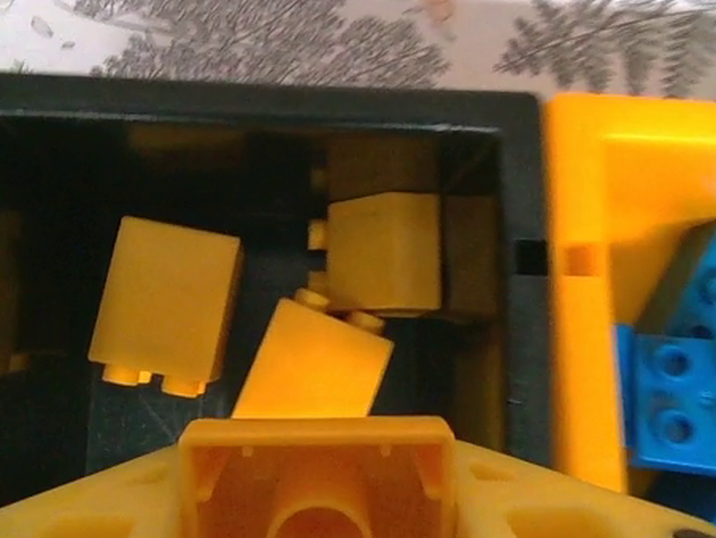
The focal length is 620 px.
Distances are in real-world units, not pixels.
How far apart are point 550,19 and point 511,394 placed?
0.15m

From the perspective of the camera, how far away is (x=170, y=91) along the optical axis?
0.12 m

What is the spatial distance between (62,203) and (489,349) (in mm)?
107

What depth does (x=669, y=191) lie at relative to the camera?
0.533 feet

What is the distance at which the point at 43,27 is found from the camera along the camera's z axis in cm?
19.7

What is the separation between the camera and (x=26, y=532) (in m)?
0.07

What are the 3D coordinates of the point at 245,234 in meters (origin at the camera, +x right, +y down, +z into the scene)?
(-0.035, -0.011, 0.191)

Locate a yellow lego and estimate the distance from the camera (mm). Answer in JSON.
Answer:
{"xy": [318, 513], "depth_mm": 79}

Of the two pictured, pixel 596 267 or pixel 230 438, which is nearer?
pixel 230 438

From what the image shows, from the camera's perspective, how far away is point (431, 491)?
0.252 ft

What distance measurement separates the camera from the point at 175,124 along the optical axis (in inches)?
4.76

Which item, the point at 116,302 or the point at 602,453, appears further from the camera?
the point at 116,302

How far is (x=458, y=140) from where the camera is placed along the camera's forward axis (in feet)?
0.42

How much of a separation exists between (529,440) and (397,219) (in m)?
0.07

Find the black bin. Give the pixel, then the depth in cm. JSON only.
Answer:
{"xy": [240, 100], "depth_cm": 12.2}

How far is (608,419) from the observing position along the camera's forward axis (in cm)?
11.9

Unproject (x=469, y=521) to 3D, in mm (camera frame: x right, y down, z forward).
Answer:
(12, 28, 71)

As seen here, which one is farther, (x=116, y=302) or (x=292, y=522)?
(x=116, y=302)

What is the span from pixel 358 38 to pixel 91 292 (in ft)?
0.40
